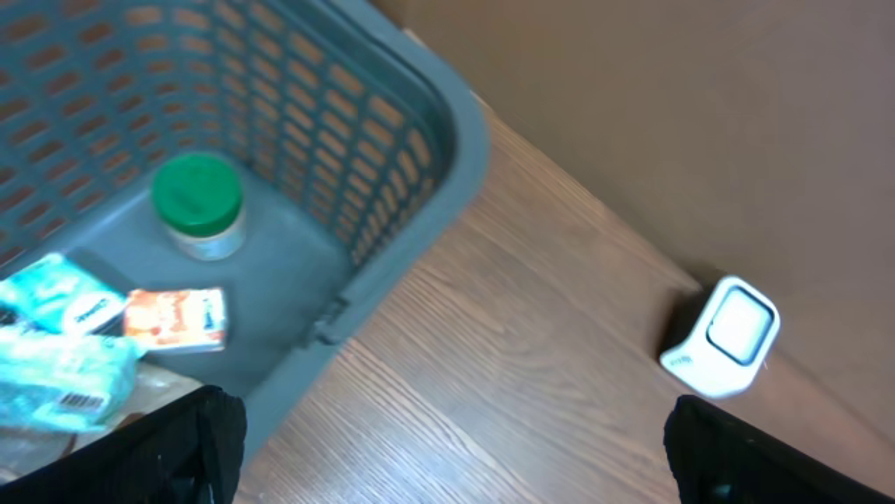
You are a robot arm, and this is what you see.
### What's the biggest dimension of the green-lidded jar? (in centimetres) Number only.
9.9

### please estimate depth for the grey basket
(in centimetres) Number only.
33.9

